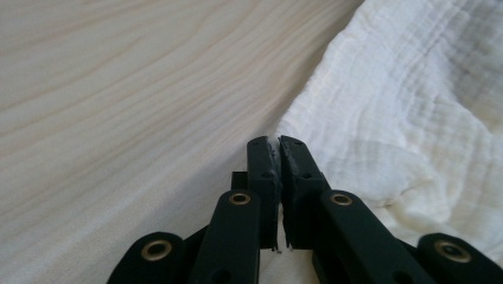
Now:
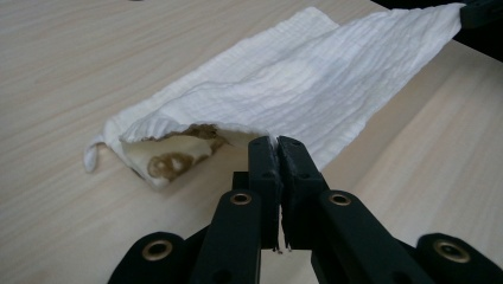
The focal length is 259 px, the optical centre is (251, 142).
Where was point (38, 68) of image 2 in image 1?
out of view
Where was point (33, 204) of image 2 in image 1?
out of view
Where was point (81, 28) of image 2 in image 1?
out of view
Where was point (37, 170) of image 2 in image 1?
out of view
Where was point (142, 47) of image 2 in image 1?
[99, 16]
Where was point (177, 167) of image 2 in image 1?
hidden
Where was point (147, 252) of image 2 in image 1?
on the gripper
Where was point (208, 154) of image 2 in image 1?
hidden
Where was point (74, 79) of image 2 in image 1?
out of view
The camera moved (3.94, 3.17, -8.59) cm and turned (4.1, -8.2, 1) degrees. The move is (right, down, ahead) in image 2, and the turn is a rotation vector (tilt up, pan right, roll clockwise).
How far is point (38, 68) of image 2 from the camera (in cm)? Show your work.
In image 1: out of view, so can't triangulate
Depth by eye ≈ 24.3 cm
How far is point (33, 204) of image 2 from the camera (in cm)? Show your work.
In image 1: out of view, so can't triangulate
Depth by eye ≈ 17.1 cm
